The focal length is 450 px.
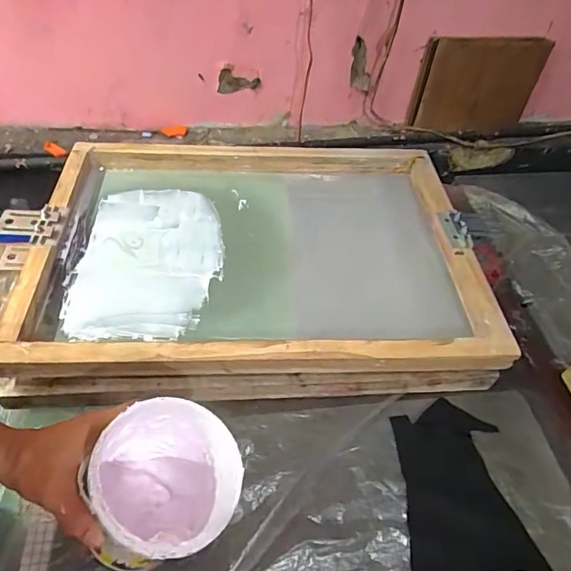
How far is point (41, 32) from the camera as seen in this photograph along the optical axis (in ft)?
3.680

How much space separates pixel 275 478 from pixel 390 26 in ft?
3.476

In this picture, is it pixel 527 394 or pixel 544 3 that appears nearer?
pixel 527 394

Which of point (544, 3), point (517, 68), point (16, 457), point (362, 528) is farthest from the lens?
point (517, 68)

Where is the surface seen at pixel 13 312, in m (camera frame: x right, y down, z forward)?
(-0.344, 0.033, 0.558)

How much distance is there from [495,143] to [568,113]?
0.270m

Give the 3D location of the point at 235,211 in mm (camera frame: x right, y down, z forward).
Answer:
(-89, -130, 792)

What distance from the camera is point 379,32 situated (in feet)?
3.656

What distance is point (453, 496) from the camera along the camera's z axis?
55.7 cm

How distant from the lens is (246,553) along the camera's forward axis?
1.633 feet

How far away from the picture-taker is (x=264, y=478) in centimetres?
54.1

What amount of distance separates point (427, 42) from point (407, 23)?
97 mm

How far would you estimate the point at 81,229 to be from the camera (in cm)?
72.5

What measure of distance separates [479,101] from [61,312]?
1.219 meters

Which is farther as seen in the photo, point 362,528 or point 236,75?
point 236,75

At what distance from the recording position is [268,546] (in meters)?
0.504

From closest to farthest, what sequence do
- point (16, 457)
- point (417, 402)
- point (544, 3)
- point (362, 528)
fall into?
point (16, 457) → point (362, 528) → point (417, 402) → point (544, 3)

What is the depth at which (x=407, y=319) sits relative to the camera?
671mm

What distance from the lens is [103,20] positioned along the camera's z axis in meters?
1.129

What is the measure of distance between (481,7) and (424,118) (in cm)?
30.1

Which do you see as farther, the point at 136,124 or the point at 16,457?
the point at 136,124

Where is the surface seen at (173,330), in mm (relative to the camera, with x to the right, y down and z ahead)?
(-154, 62, 612)

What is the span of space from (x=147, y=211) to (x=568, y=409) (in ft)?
2.362
